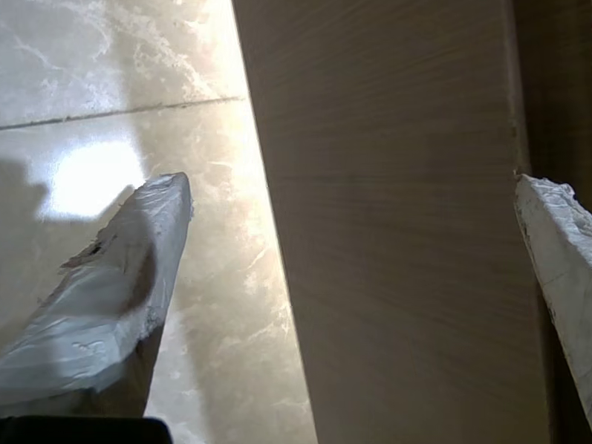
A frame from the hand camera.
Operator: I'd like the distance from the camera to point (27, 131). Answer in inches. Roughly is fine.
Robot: Somewhere near 20 inches.
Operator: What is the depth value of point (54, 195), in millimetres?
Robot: 521 millimetres from the camera.
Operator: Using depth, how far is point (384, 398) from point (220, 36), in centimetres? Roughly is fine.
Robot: approx 47 centimetres
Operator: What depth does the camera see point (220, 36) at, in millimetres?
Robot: The depth is 588 millimetres.
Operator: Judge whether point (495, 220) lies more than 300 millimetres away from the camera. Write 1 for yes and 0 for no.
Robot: 0
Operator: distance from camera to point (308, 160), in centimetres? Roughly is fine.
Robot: Around 32 centimetres.
